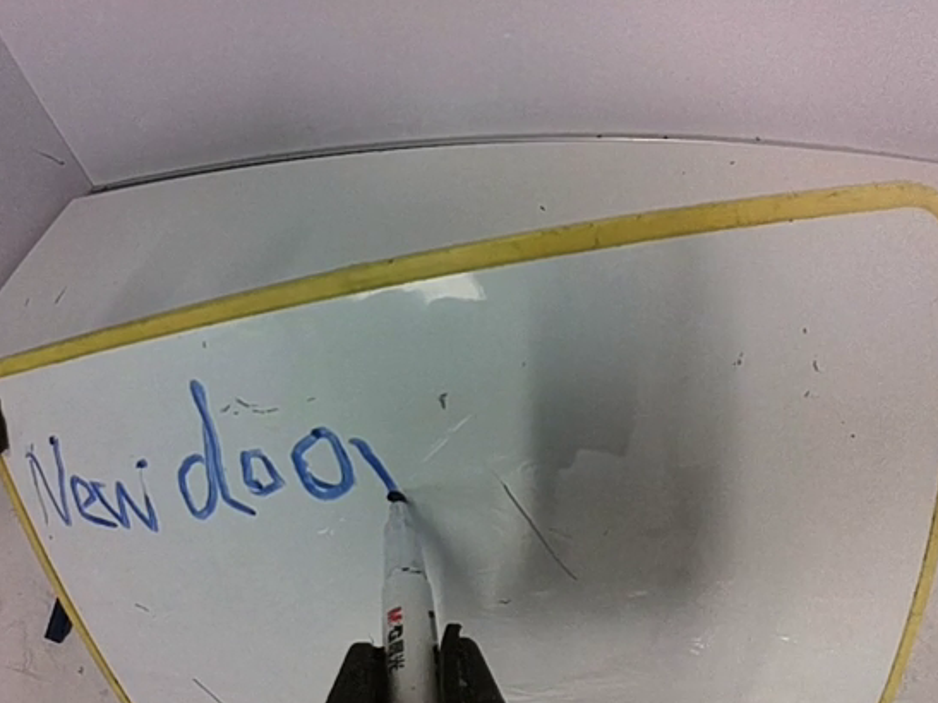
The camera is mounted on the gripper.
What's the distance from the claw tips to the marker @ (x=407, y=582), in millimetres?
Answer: 21 millimetres
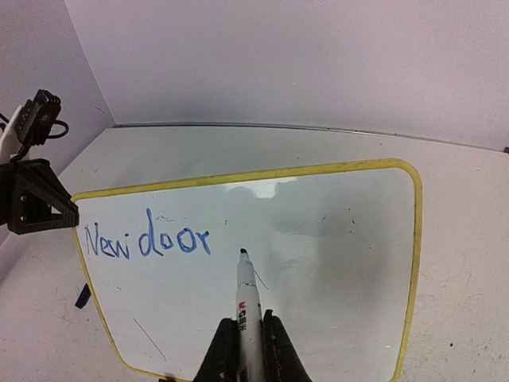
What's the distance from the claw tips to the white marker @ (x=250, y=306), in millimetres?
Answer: 10 millimetres
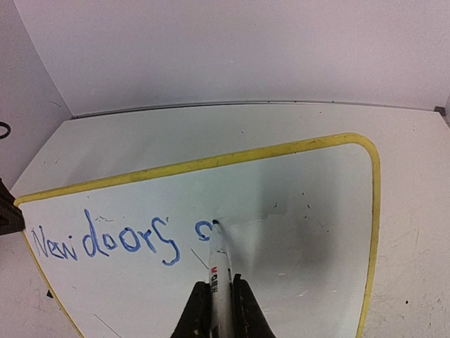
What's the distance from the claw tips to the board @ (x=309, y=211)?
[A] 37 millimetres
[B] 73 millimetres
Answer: [B] 73 millimetres
